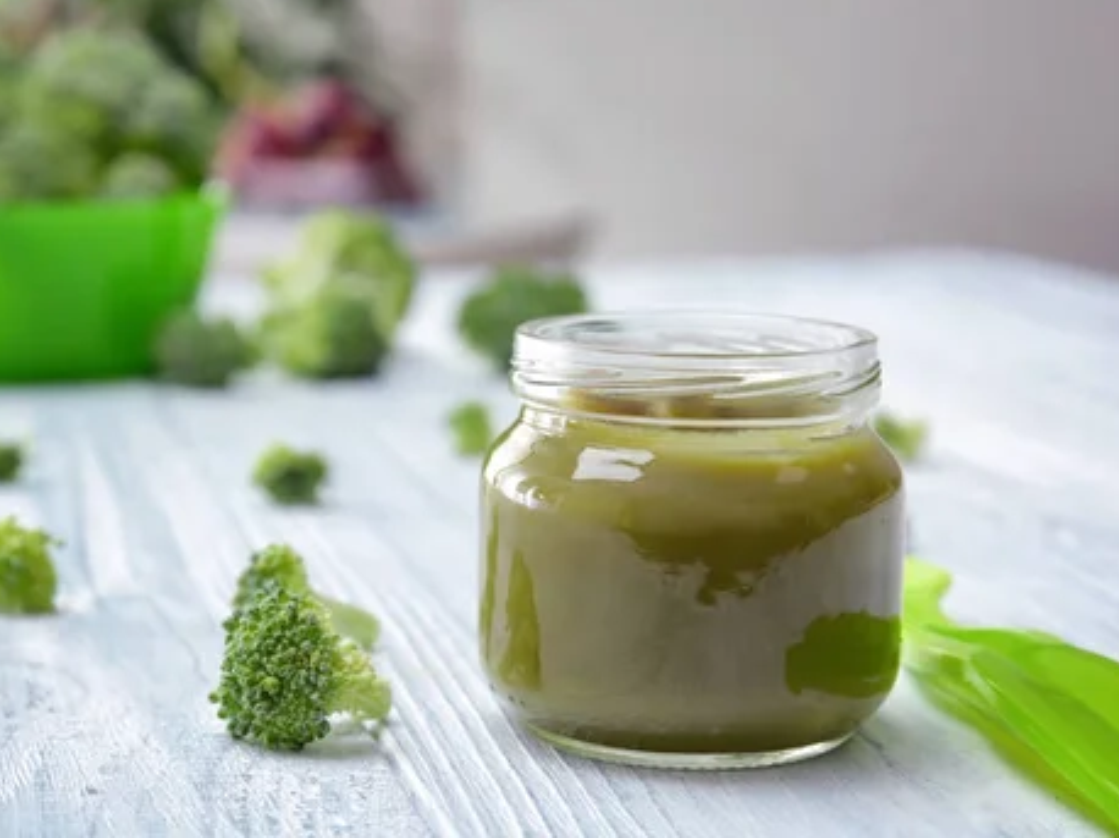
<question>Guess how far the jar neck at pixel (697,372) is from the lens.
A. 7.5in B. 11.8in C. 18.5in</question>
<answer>C</answer>
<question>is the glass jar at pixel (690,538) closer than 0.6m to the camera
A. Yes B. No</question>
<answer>A</answer>
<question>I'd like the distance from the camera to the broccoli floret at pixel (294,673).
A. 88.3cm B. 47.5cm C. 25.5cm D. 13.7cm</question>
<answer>B</answer>
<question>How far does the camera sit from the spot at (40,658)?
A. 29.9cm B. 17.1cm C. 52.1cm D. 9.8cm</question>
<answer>C</answer>
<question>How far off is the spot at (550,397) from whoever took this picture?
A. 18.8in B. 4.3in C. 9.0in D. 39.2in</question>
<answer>A</answer>
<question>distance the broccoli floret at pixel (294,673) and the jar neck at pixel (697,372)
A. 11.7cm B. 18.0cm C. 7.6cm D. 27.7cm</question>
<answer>C</answer>
